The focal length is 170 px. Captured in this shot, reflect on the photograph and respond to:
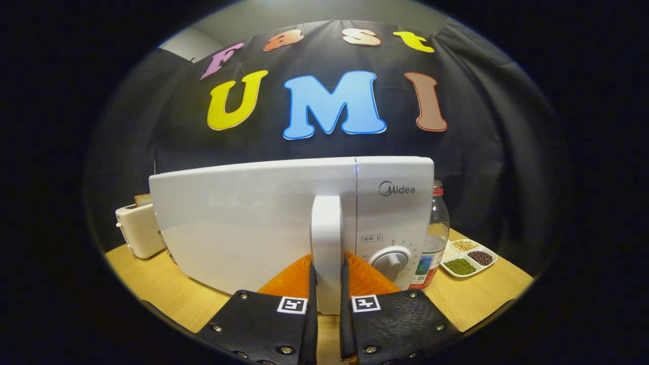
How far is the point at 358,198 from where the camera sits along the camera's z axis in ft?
0.432

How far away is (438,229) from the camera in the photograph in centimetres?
17.2

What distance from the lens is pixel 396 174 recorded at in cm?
12.8

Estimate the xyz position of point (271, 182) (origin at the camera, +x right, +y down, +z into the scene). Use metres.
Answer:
(-0.048, -0.006, 0.131)

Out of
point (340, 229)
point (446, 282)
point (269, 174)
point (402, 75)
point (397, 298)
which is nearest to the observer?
point (397, 298)

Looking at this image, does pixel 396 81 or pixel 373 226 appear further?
pixel 396 81

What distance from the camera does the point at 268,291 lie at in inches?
2.98

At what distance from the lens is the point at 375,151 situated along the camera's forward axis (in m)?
0.508

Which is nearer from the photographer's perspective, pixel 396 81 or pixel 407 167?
pixel 407 167

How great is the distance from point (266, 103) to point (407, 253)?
0.652 m

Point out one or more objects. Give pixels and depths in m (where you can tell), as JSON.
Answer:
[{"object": "wooden worktop", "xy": [167, 294]}, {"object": "round dial", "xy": [389, 261], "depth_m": 0.136}, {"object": "white microwave", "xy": [243, 223], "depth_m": 0.138}]

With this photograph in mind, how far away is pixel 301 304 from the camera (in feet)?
0.201

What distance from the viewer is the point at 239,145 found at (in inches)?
21.21

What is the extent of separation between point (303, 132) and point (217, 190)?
0.440m

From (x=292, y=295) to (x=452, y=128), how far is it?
2.361 ft

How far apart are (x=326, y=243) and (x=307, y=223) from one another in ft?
0.112

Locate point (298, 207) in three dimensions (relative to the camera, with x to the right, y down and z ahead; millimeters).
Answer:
(-25, 17, 134)

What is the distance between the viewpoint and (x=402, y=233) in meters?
0.137
